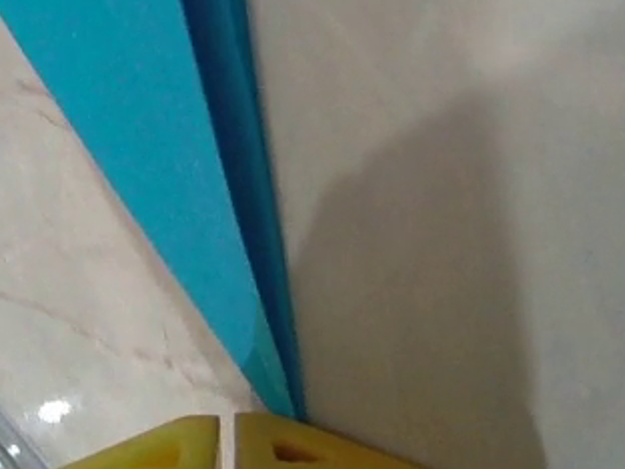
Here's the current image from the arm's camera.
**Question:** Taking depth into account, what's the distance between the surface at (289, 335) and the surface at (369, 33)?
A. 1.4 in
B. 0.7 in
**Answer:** A

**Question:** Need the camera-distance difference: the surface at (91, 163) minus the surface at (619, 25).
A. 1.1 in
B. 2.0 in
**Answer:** B

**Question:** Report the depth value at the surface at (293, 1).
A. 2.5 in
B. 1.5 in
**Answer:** A

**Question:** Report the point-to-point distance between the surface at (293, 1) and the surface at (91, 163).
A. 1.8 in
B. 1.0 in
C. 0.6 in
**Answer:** A

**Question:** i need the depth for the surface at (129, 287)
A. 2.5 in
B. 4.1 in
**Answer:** B

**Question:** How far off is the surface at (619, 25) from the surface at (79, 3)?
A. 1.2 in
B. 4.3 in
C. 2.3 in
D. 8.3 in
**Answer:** C

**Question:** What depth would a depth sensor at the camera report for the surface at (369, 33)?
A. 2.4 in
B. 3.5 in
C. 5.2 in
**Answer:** A

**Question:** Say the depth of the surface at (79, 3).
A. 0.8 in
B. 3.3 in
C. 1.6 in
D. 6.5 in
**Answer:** B

